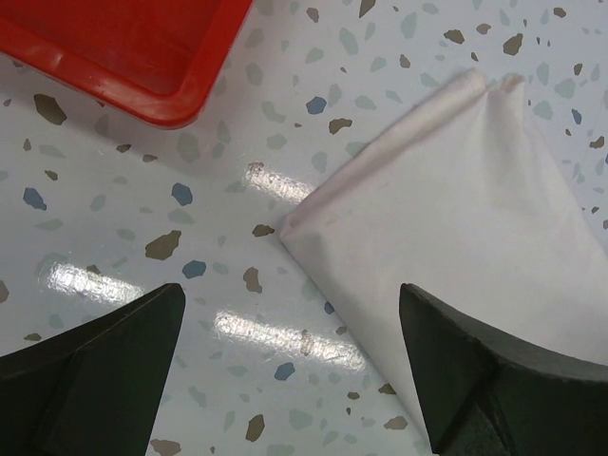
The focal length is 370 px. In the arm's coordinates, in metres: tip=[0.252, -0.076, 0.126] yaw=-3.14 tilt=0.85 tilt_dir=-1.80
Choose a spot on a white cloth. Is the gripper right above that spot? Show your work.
White cloth: at (457, 206)
Where the gripper would land: (255, 261)
Error right in the image ~ 0.150 m
Error up in the image ~ 0.040 m
Image right, in the arm's axes = (cos(yaw), sin(yaw)) = (cos(-3.14), sin(-3.14)) = (-1.000, -0.002)
Image up, in the arm's axes = (-sin(yaw), cos(yaw)) = (0.002, -1.000)
Move = error right * image right + error up * image up = 0.150 * (-1.000, -0.002) + 0.040 * (0.002, -1.000) = (-0.150, -0.040) m
Target = tip + move = (0.252, -0.076) + (-0.150, -0.040) = (0.102, -0.116) m
Length of the move = sqrt((-0.150)**2 + (-0.040)**2) = 0.155 m
Lined up (within 0.02 m)? 0.155 >= 0.02, so no
